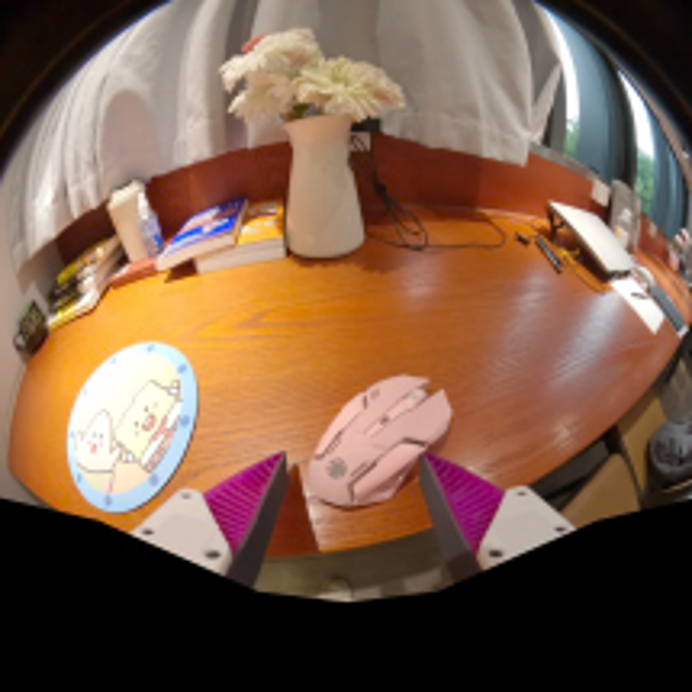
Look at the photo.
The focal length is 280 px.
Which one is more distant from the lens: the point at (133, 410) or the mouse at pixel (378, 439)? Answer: The point at (133, 410).
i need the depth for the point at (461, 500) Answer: Approx. 9.7cm.
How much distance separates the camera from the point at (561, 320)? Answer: Approx. 31.3cm.
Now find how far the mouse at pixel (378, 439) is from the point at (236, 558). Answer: Approx. 12.5cm.
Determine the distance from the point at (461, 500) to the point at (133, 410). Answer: Approx. 30.3cm.
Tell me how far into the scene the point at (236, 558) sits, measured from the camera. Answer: Approx. 6.4cm.
